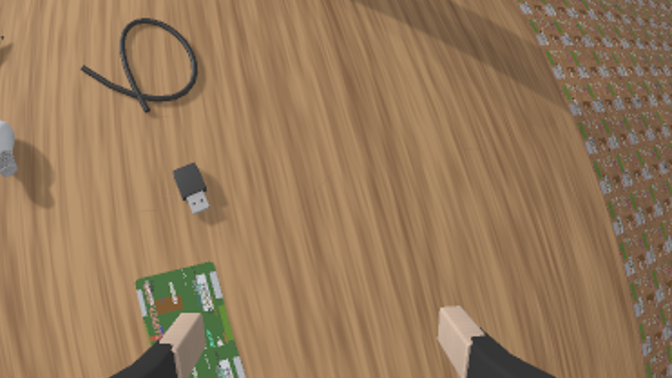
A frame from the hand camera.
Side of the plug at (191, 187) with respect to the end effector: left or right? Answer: Left
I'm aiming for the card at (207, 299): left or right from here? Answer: Left
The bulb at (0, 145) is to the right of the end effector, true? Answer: No
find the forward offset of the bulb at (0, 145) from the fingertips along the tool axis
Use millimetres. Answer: 112 millimetres
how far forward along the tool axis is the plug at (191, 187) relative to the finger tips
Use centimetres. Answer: 13.9 centimetres
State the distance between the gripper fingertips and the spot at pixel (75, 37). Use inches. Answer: 12.2 inches
